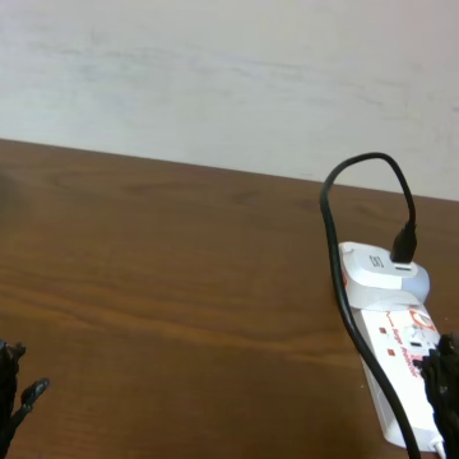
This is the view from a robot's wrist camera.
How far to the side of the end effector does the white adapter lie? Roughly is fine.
14 cm right
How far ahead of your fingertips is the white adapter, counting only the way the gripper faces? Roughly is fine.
21 cm
